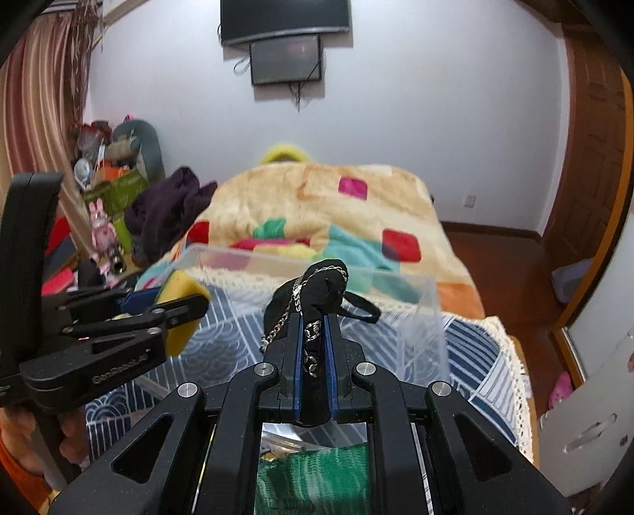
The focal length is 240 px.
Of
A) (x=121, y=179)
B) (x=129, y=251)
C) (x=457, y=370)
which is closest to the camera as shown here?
(x=457, y=370)

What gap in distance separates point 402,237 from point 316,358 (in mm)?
453

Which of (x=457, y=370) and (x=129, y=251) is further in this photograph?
(x=129, y=251)

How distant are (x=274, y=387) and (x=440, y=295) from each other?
0.389 m

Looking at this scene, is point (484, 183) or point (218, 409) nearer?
point (218, 409)

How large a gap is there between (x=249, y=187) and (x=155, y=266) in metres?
0.362

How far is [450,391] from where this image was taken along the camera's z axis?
0.206ft

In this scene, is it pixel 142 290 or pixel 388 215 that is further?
pixel 388 215

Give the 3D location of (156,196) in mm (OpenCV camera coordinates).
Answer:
(-506, -222, 674)

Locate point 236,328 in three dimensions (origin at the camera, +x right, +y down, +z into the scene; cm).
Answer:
(-7.8, 6.8, 24.7)

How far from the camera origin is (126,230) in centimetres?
80.4

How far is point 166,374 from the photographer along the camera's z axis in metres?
0.193

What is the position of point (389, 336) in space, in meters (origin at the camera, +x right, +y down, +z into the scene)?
(0.082, 0.075, 0.236)

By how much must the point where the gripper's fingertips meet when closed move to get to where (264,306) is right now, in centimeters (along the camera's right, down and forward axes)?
(-5.3, 1.2, 14.5)

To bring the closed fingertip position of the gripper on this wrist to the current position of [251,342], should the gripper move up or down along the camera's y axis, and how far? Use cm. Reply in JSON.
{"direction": "down", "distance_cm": 4.2}

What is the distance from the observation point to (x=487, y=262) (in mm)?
1265

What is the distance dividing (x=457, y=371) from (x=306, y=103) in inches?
56.06

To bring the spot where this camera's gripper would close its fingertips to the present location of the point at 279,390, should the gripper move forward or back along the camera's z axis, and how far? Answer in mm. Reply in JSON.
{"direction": "back", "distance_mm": 56}

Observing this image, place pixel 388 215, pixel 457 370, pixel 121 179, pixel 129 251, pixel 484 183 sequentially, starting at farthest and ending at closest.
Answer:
pixel 484 183 → pixel 121 179 → pixel 129 251 → pixel 388 215 → pixel 457 370

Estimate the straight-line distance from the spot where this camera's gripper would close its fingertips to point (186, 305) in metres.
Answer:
0.088

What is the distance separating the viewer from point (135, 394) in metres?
0.170

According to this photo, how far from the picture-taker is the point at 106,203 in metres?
1.102

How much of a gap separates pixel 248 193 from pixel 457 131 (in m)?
1.328

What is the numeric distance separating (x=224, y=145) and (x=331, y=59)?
843 mm

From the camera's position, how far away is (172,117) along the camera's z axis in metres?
1.230

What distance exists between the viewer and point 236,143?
1.344 m

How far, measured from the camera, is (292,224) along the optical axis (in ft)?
1.777
